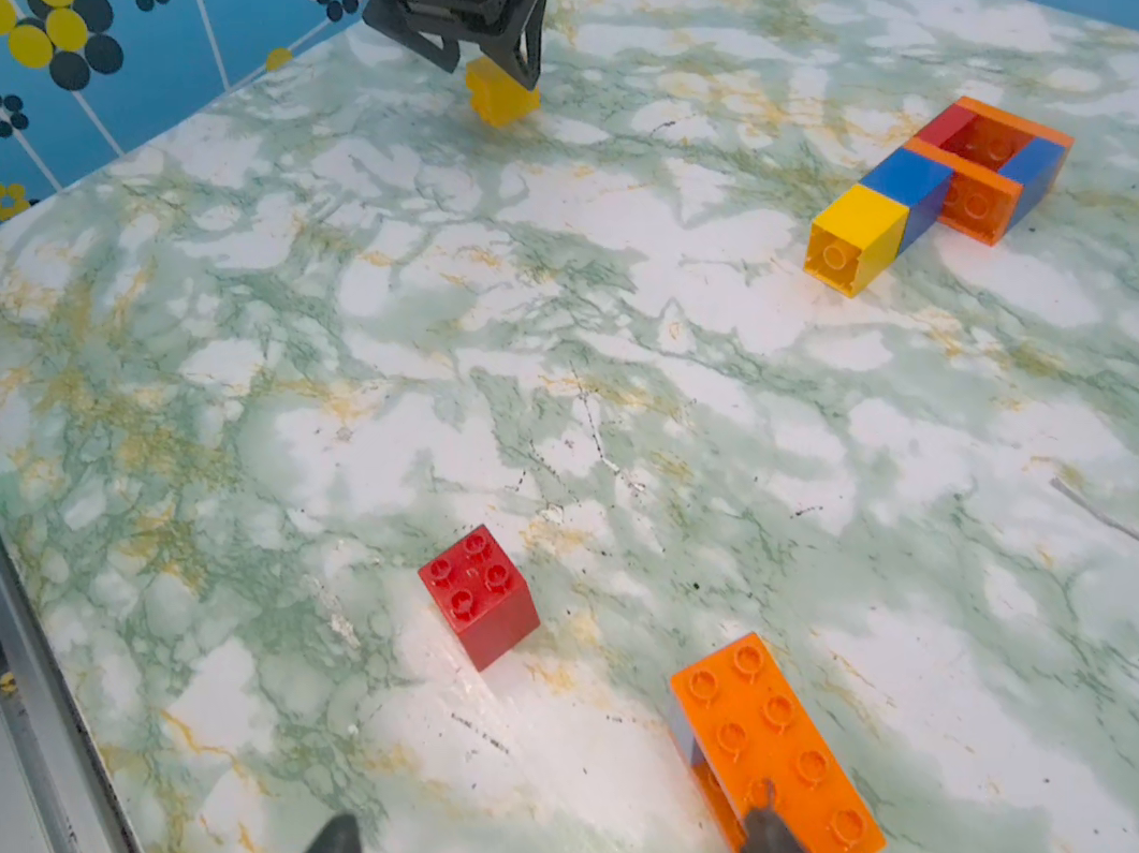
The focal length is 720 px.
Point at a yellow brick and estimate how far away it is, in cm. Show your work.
Location: (852, 246)
Endpoints: (817, 217), (892, 260)
Span in pixels = sqrt((892 - 817)^2 + (260 - 217)^2) = 86 px
True span: about 4.6 cm
Distance from the camera = focal length * true span / span in pixels = 720 * 4.6 / 86 = 38.5 cm
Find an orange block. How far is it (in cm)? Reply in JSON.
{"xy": [767, 764], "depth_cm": 20.9}
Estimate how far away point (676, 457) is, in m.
0.344
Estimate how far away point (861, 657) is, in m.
0.282
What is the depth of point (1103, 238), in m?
0.391
